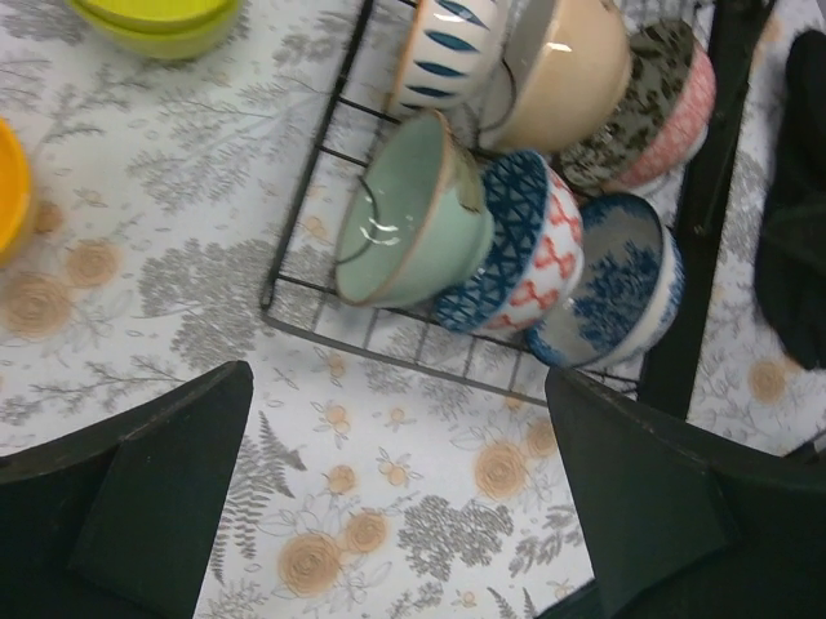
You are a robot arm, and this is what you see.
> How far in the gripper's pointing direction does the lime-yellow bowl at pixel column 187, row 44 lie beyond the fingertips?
roughly 9 in
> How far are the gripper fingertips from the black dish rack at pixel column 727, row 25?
roughly 18 in
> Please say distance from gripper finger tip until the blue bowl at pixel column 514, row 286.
roughly 5 in
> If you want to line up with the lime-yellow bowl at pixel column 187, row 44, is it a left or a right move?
left
